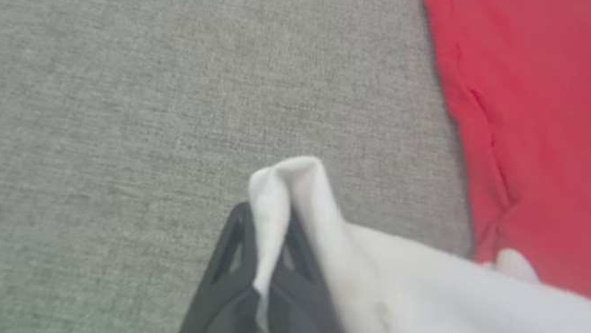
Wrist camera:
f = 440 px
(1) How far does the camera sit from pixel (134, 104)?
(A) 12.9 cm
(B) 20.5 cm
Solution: A
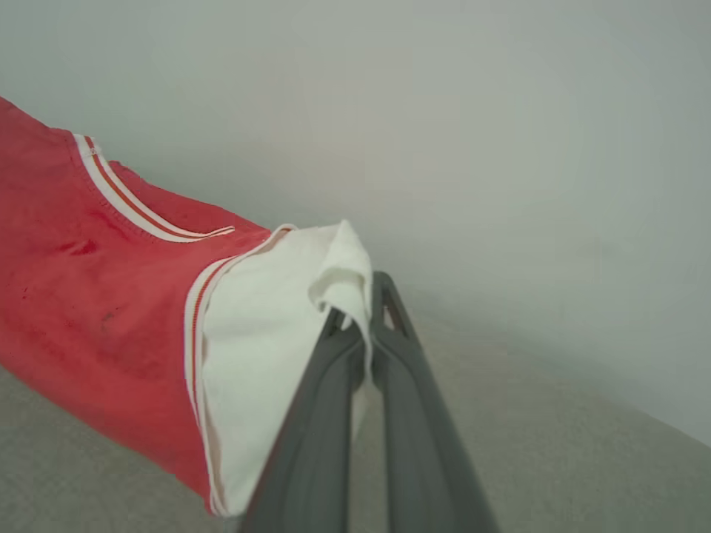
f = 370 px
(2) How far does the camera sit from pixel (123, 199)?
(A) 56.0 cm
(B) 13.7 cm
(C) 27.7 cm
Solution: C
